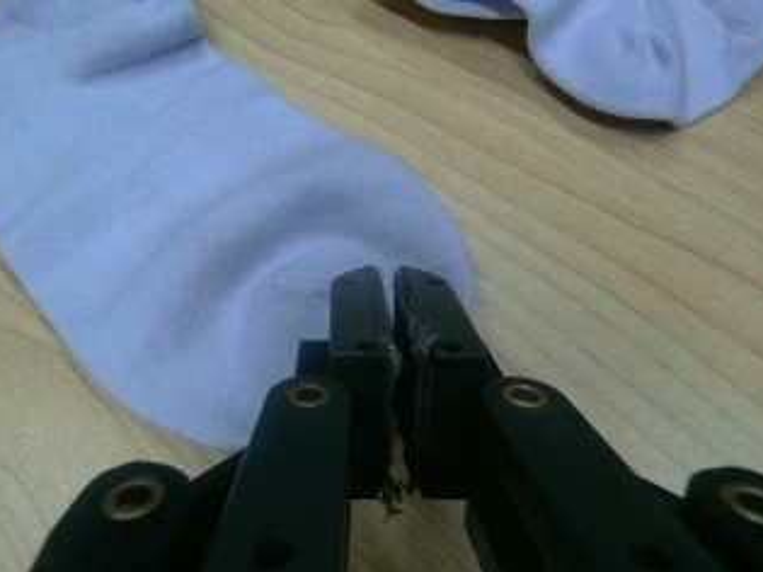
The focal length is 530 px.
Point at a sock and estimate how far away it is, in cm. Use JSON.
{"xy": [175, 204], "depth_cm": 11.8}
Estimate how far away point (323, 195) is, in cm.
11.0
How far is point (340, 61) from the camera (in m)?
0.157
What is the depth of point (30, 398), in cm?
11.2
